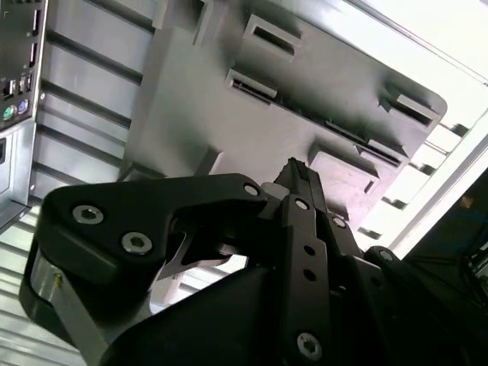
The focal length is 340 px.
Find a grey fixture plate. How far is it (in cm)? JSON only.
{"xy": [275, 92], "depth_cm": 22.9}
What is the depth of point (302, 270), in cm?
8.7
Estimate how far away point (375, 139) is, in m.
0.25
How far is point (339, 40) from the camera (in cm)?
23.4
